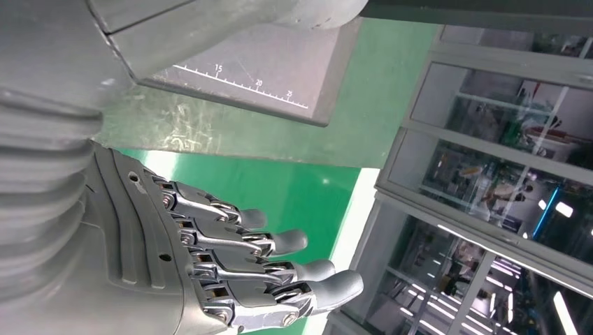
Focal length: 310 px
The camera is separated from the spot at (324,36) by 33.4 cm.
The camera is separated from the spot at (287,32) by 28.9 cm.
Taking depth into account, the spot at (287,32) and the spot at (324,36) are 6.1 cm apart.
